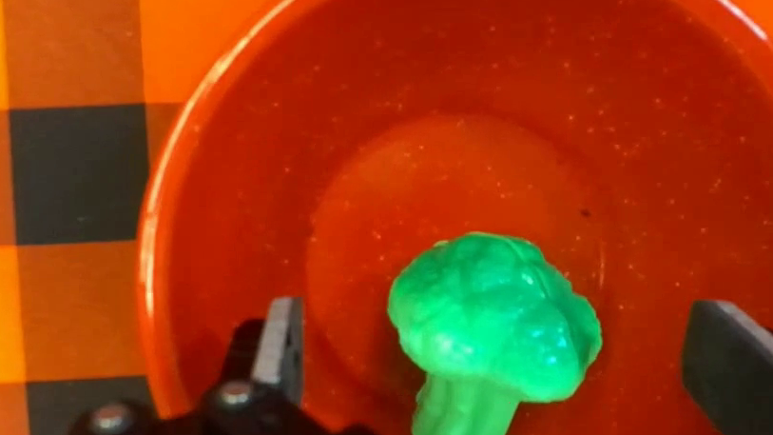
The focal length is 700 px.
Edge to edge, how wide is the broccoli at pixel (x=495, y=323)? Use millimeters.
46 mm

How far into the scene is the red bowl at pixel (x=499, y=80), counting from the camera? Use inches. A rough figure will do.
8 in

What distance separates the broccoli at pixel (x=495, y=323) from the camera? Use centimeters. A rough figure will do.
16 cm

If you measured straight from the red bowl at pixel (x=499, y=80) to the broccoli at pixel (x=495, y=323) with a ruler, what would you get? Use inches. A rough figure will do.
3 in

